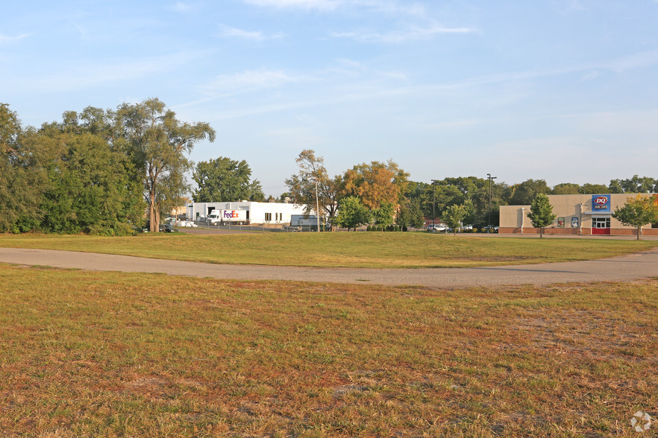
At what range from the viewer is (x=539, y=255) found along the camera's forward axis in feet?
106

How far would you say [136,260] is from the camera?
77.6ft

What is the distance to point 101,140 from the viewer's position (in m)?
56.5

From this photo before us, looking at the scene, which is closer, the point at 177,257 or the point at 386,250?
the point at 177,257

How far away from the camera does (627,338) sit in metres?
7.69

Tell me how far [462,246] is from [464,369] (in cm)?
3853

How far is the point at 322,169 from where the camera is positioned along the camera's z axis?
258ft

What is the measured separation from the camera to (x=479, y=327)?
8.48 meters

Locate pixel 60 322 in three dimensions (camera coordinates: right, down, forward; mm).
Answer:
(-4478, 1738, 8336)

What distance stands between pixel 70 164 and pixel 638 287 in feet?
182

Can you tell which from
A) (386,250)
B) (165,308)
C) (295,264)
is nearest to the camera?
(165,308)

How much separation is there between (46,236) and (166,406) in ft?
165

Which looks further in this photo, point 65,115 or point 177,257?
point 65,115

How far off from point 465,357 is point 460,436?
8.16 feet

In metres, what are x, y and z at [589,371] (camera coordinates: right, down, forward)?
(3.10, 1.81, 5.93)

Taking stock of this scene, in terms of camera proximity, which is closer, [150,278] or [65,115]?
[150,278]

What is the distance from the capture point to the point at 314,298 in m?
11.7

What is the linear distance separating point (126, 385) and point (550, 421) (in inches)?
166

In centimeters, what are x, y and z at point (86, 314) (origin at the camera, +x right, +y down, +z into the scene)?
(-444, 176, 915)

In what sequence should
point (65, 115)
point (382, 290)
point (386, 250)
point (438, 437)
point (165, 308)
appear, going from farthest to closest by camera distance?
point (65, 115)
point (386, 250)
point (382, 290)
point (165, 308)
point (438, 437)

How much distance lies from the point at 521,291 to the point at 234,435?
10.9 meters

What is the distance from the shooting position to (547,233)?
77.2 metres

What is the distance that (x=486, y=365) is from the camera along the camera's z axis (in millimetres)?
6188
